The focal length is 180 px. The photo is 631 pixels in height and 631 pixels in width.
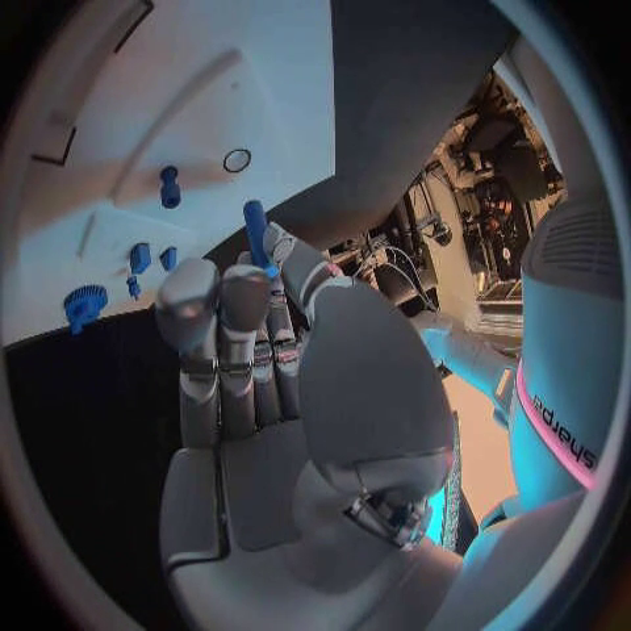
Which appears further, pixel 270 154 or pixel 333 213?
pixel 333 213

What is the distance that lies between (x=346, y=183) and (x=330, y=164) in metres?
0.065

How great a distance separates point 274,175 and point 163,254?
0.461 feet

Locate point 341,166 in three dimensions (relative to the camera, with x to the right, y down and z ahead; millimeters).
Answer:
(37, -146, 188)

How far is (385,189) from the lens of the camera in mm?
303

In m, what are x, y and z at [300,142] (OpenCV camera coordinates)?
(-0.010, -0.121, 0.127)

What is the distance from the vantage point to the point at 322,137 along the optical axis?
0.131 metres

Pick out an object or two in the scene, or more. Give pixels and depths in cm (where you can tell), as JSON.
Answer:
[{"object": "blue peg", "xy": [255, 228]}, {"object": "short blue pin", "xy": [168, 184], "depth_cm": 7.9}]

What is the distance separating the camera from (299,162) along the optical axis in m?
0.151

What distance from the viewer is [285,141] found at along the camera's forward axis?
0.390 ft

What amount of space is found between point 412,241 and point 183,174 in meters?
0.637

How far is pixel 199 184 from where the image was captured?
109mm

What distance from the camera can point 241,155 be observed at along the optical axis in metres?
0.108

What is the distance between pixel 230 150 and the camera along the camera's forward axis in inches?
3.89

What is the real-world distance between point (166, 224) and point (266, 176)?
0.103 meters

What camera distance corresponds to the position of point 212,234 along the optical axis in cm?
19.1

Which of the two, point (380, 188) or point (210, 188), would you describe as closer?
point (210, 188)

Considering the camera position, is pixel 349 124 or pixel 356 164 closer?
pixel 349 124
